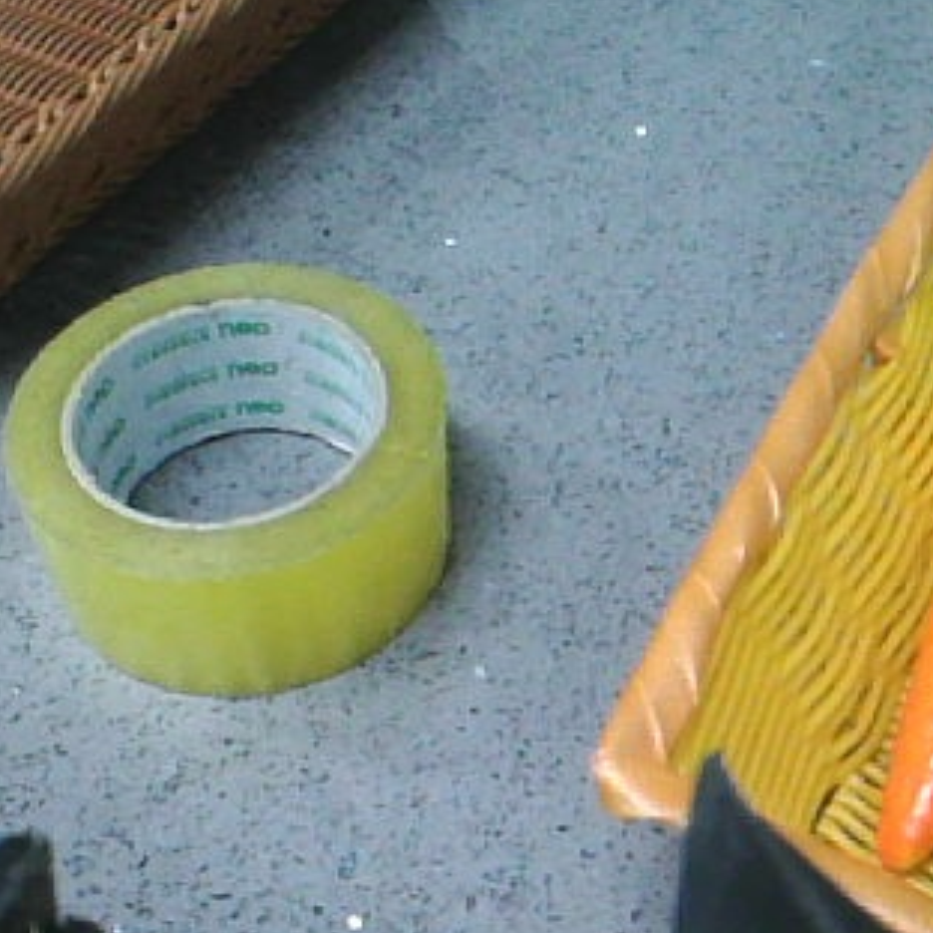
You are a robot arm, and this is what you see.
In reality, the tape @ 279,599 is 11 centimeters wide.
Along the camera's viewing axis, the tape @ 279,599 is 34 centimeters out.
